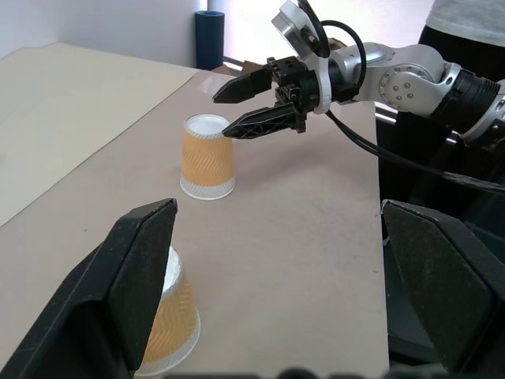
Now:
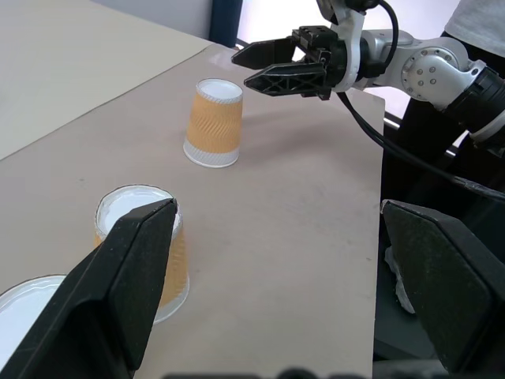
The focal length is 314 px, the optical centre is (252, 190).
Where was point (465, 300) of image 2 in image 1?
on the gripper
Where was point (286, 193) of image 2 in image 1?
[286, 216]
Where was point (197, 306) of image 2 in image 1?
[210, 346]
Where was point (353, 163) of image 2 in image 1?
[349, 173]
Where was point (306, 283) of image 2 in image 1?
[314, 306]
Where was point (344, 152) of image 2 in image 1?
[339, 164]
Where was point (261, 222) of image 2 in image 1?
[264, 249]
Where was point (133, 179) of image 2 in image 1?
hidden
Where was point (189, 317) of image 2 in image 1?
[203, 359]
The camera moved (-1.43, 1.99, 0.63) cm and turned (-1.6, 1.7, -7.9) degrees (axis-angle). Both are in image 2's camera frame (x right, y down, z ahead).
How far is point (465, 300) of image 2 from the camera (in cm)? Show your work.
Match in image 1: it moves with the camera, so can't triangulate
Depth ≈ 6.5 cm
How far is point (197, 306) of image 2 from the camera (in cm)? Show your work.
Match in image 1: (210, 346)
Lens distortion: small
Without the rotation = (210, 346) rotated by (1.6, -1.7, 7.9) degrees = (181, 328)
Parallax in y = 328 - 306 = 22 px
Pixels from centre = 328 - 190 = 138 px
Depth = (focal length · move down - pixels from centre · move ahead) / parallax = (314 · 1.99 - 138 · 0.63) / 22 = (624.86 - 86.94) / 22 = 537.92 / 22 = 24.5 cm
